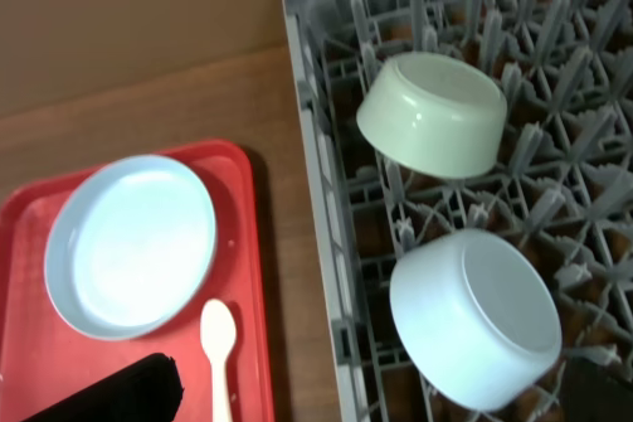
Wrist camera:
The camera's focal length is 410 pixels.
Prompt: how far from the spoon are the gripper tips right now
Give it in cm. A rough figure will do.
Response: 31 cm

